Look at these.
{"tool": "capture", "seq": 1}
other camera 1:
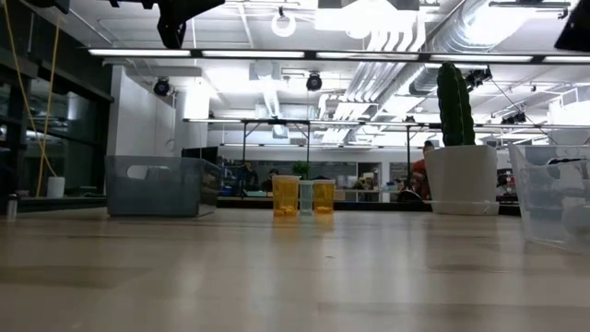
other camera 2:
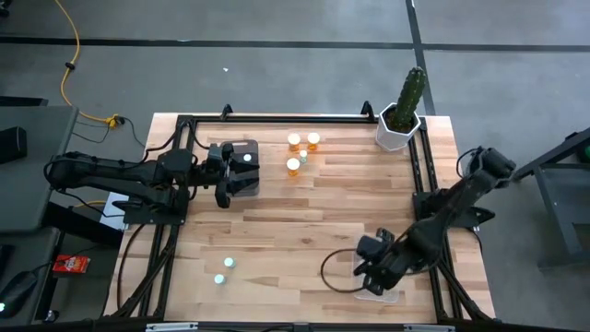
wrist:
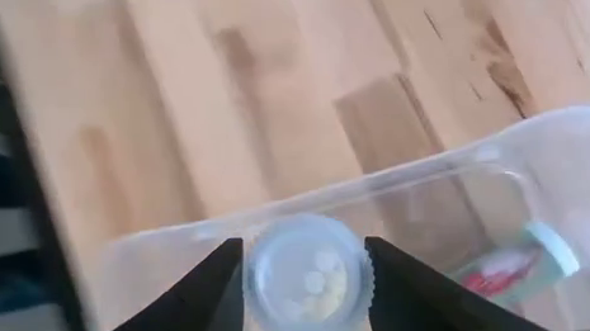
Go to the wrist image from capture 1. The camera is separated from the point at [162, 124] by 23.6 cm.
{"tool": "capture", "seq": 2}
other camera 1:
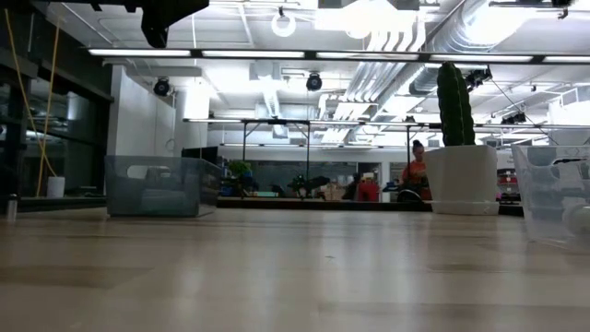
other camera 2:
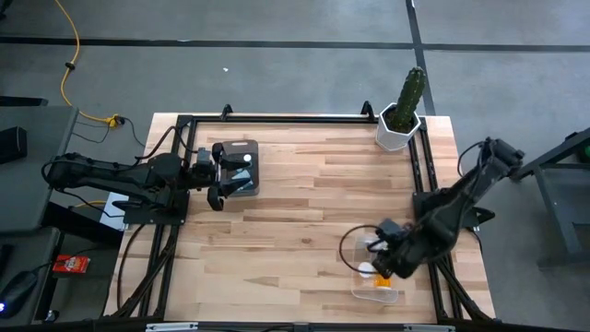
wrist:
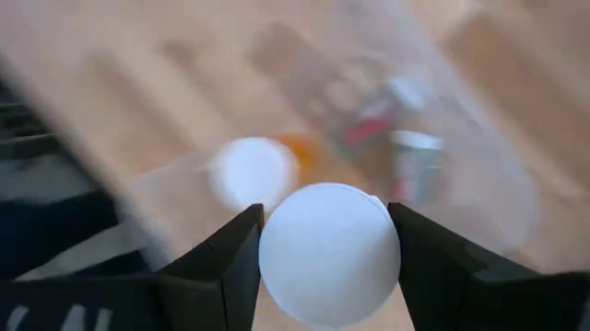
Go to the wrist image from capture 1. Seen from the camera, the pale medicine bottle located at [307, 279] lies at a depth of 9.3 cm.
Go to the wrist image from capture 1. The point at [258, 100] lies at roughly 22.7 cm from the camera.
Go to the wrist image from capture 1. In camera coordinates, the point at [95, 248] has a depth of 23.8 cm.
